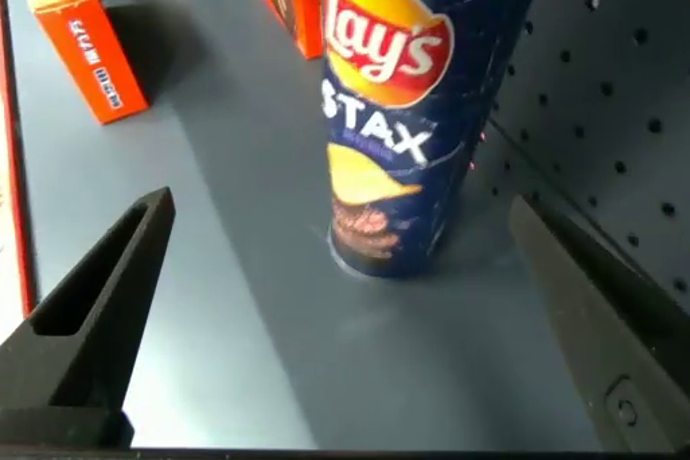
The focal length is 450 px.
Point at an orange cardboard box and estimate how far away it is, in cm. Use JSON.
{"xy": [88, 43], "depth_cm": 30.9}
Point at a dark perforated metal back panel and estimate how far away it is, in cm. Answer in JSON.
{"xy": [653, 97], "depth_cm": 17.5}
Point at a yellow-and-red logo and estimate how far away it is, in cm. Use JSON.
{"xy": [386, 43], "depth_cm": 14.1}
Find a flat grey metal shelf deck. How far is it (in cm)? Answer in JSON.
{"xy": [234, 339], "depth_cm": 26.8}
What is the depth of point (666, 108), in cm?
17.2
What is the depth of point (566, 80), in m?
0.21
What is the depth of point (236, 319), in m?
0.27
